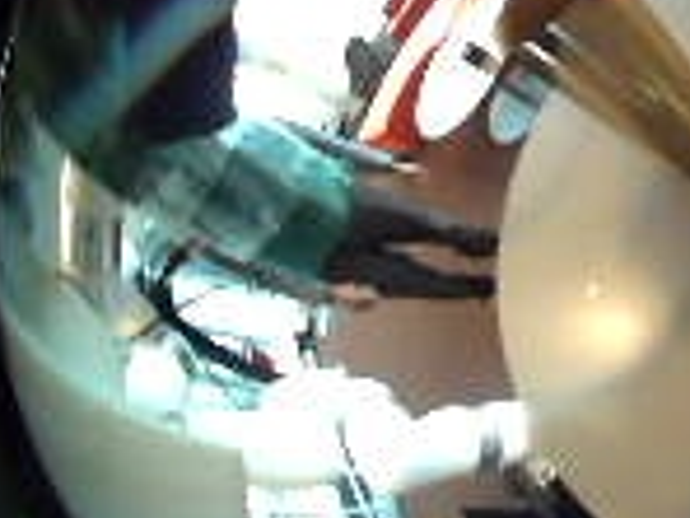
how far is it pixel <669, 361> to pixel <435, 371>
[meters] -> 2.06 m
Which has the lower depth value, pixel <669, 361> or pixel <501, 184>? -> The closer one is pixel <669, 361>.
Find which of pixel <417, 86> and pixel <328, 30> lies farther from the camera. -> That's pixel <328, 30>.
How far does the camera sit from pixel <389, 100>, in meters? -> It's about 2.78 m away.
In this image, is pixel <328, 77> over 11 m away from the camera? Write 1 for yes and 0 for no. -> 0
